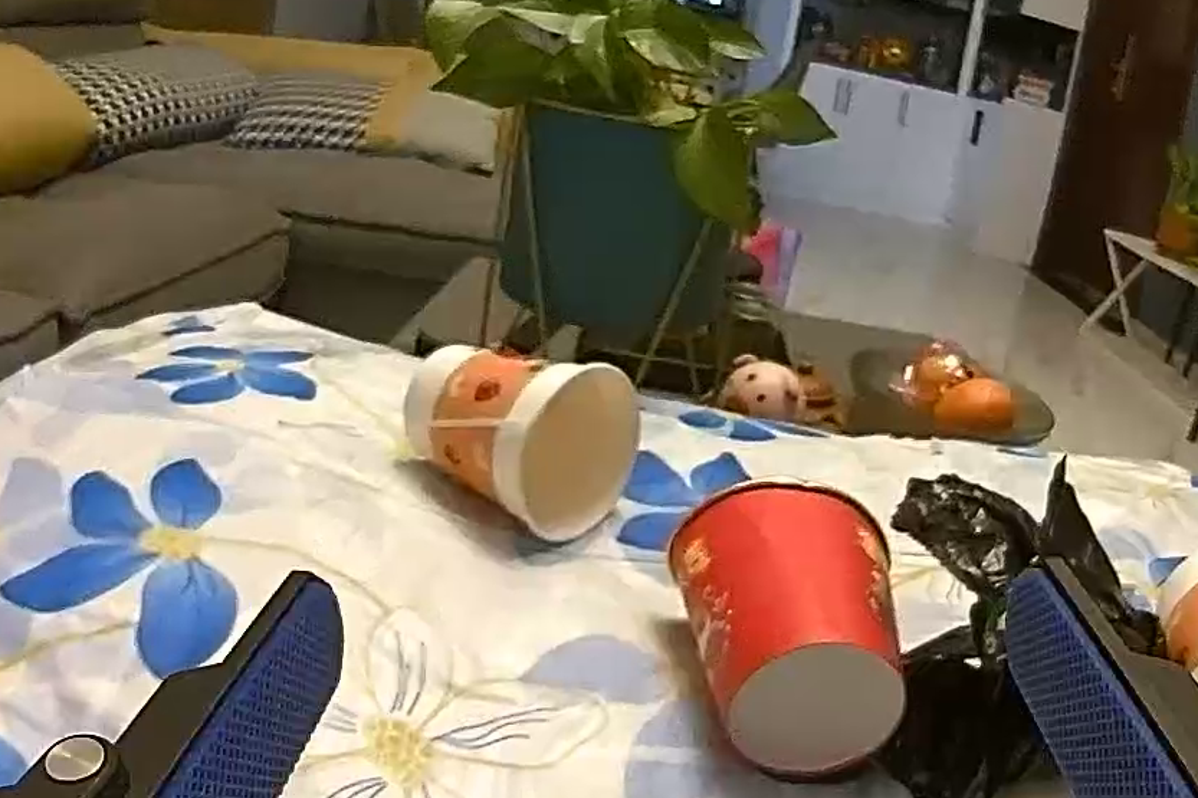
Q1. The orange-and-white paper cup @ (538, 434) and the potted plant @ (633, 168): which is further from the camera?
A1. the potted plant

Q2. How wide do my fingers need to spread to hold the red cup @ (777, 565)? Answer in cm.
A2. about 5.7 cm

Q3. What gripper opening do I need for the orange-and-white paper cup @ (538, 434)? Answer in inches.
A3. about 2.2 in

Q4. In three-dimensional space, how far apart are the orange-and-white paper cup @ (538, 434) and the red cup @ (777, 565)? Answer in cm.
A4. about 10.3 cm

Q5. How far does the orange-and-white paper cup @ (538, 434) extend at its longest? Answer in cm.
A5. about 9.2 cm

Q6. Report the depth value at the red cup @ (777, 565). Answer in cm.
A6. about 24.7 cm

